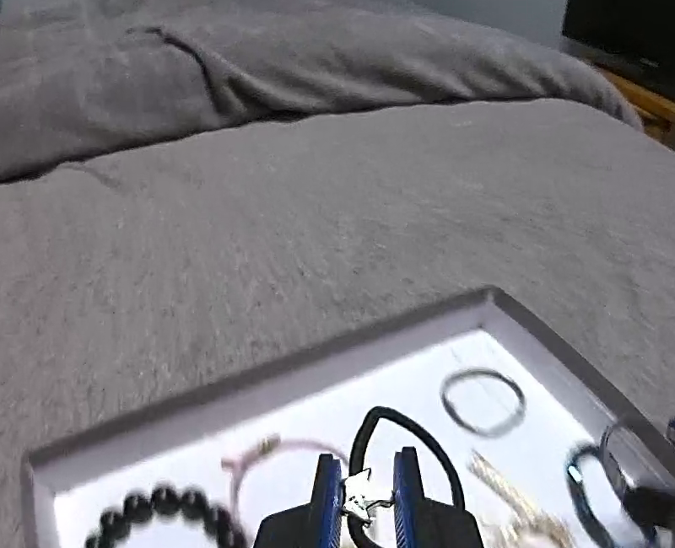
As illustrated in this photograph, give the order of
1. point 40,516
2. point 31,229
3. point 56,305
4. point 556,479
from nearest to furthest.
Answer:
point 40,516
point 556,479
point 56,305
point 31,229

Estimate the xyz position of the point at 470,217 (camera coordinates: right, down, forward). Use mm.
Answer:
(118, -52, 456)

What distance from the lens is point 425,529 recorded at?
84 millimetres

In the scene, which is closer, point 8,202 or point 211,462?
point 211,462

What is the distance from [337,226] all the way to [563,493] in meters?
0.28

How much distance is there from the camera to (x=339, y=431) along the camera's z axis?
266 millimetres

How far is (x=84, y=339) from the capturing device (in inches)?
12.59

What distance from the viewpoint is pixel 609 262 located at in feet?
1.34

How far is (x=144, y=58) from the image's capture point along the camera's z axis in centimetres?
58.9

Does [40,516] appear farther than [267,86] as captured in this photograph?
No

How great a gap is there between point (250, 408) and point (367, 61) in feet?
1.82

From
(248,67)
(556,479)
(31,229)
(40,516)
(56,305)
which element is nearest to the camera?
(40,516)

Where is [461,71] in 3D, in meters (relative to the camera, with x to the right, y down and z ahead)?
(0.180, -0.311, 0.729)

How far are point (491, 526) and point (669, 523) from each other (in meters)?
0.10

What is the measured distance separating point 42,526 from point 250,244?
26.6 centimetres

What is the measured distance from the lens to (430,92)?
718 mm

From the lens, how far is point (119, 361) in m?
0.30

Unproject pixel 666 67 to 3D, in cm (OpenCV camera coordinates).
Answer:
(93.0, -63.5, 120.5)

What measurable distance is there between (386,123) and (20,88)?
0.47 m

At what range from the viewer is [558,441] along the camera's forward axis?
0.844ft

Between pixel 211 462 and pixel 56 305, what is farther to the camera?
pixel 56 305

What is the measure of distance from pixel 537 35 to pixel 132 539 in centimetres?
214.5

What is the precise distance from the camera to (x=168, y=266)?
0.39 meters
